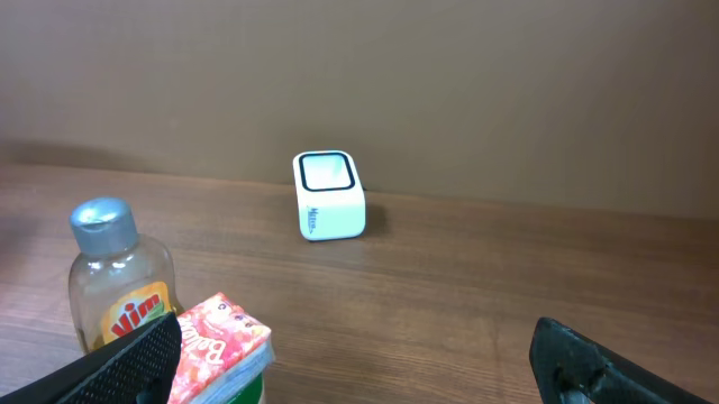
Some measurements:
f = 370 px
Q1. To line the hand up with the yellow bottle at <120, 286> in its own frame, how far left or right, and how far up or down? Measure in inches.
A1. Move the gripper 5.6 inches to the left and 2.6 inches down.

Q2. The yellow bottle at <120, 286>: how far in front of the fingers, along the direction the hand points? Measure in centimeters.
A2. 10.3 centimeters.

